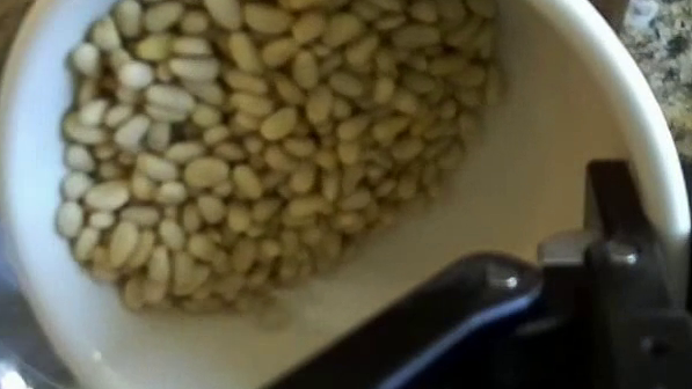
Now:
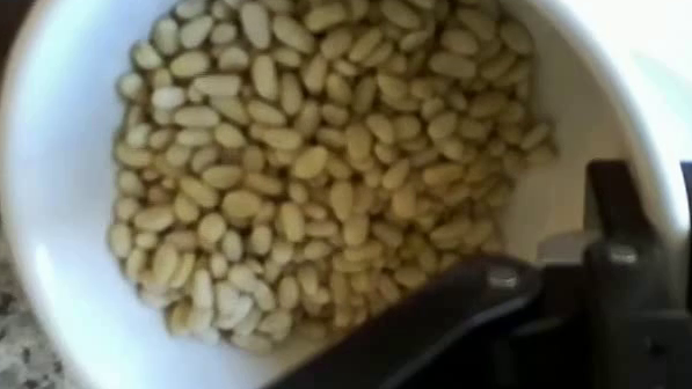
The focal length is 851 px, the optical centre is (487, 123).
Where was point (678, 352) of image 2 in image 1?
on the gripper
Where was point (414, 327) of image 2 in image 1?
on the gripper
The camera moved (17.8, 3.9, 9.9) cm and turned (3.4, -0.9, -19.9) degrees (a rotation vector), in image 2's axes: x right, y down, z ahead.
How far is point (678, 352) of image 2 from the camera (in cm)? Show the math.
Same point in image 1: it moves with the camera, so can't triangulate
Depth ≈ 9.7 cm
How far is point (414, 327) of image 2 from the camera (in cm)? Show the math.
Same point in image 1: it moves with the camera, so can't triangulate
Depth ≈ 10.9 cm
